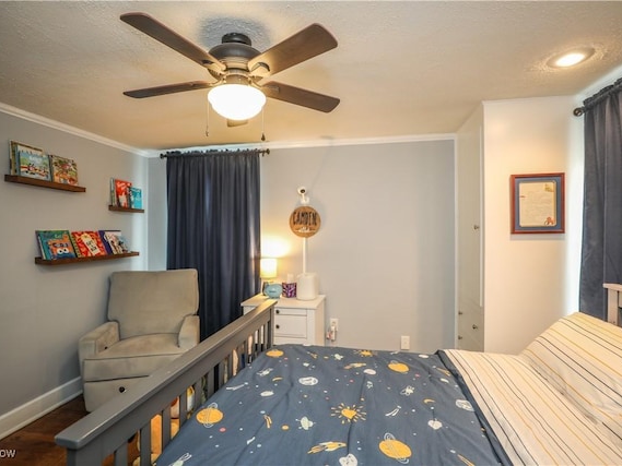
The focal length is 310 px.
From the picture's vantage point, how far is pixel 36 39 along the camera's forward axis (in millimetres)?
1453

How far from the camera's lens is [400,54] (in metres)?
1.60

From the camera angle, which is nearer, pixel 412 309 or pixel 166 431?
pixel 166 431

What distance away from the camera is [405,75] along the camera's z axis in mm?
1836

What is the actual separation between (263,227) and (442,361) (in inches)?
86.1

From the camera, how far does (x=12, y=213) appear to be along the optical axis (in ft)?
7.24

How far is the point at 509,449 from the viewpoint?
96cm

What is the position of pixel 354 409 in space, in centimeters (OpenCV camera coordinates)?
(17, 68, 121)

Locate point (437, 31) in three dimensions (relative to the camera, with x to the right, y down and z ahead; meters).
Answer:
(0.58, -0.92, 1.43)

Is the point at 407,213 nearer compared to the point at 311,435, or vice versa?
the point at 311,435

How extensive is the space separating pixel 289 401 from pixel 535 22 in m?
1.92

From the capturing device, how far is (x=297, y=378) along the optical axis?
4.77ft

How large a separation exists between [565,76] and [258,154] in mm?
2468

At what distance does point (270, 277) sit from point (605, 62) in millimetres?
2810

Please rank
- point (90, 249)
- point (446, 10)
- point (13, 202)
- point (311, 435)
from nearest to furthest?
point (311, 435)
point (446, 10)
point (13, 202)
point (90, 249)

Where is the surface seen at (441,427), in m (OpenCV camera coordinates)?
(0.45, 0.67, 1.09)

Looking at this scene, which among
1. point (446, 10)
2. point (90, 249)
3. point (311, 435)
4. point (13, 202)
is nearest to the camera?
point (311, 435)

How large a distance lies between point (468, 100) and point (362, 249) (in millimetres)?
1547

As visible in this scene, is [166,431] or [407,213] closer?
[166,431]

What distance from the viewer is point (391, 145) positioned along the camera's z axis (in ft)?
10.1

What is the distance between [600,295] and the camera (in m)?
1.89

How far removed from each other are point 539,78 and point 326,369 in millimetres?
2089

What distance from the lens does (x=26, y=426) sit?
223 cm
